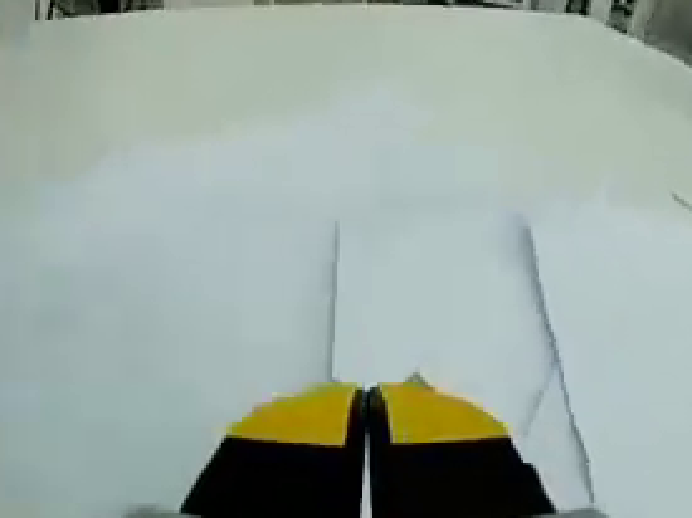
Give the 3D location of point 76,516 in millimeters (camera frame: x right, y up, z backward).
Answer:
(-74, -77, -123)

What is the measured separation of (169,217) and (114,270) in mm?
42

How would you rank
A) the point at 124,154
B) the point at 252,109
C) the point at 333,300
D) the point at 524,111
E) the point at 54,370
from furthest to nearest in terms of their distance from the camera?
1. the point at 524,111
2. the point at 252,109
3. the point at 124,154
4. the point at 333,300
5. the point at 54,370

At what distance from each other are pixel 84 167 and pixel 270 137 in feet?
0.366

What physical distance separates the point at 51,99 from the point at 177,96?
8.8cm

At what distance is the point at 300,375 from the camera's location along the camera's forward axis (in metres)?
0.180

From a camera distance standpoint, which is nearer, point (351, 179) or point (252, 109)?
point (351, 179)

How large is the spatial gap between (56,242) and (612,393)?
238mm

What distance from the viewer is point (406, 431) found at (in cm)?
9.8

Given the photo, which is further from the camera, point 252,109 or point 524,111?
point 524,111

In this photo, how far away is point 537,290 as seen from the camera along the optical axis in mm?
235

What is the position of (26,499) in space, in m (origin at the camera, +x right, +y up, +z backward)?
(-0.090, -0.075, -0.122)

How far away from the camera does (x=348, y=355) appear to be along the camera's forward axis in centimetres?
19.0

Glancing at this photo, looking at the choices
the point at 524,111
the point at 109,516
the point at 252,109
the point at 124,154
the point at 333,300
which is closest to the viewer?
the point at 109,516

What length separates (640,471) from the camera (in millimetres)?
161

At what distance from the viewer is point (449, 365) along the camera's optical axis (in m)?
0.194

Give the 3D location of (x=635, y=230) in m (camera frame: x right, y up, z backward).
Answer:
(0.176, 0.011, -0.290)

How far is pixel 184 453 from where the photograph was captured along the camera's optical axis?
0.148 metres

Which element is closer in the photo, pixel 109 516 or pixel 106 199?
pixel 109 516

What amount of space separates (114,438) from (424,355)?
0.370 ft

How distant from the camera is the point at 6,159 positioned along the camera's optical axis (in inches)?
9.44

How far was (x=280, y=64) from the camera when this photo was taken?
1.318 feet

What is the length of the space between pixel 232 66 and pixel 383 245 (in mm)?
223
